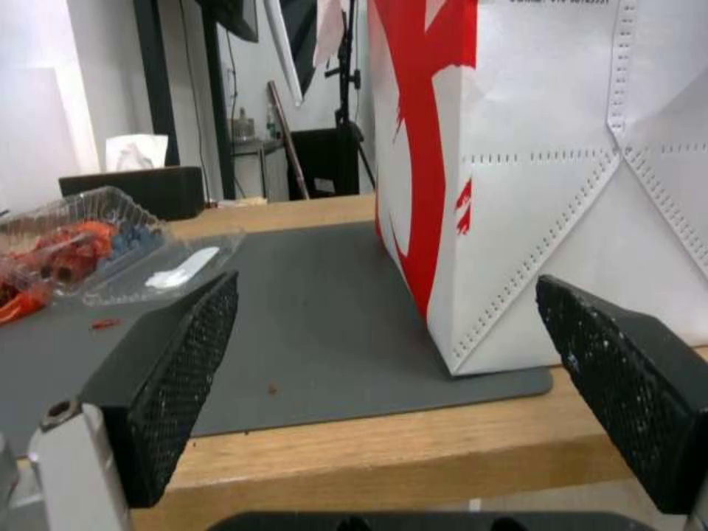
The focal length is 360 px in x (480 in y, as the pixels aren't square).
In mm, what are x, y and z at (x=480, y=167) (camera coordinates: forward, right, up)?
(194, 67, 40)

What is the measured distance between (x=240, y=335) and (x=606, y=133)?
279mm

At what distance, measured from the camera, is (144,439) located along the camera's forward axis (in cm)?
7.4

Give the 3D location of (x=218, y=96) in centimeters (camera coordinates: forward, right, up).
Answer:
(136.5, -52.4, 48.5)

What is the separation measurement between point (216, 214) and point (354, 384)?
2.018 ft

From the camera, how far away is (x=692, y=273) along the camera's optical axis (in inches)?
8.52

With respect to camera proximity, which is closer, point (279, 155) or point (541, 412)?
point (541, 412)

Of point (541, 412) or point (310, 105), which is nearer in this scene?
point (541, 412)

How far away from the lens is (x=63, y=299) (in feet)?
1.204

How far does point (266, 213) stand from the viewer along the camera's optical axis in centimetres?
73.6

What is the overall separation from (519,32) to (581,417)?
0.155 meters

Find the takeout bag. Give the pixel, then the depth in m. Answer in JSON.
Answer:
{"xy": [561, 184], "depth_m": 0.200}

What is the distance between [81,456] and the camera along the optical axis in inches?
2.52

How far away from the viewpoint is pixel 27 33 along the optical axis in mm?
714

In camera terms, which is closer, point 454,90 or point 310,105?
point 454,90

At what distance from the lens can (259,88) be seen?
104.84 inches

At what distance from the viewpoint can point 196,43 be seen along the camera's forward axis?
4.075 ft

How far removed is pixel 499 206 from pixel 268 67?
111.00 inches
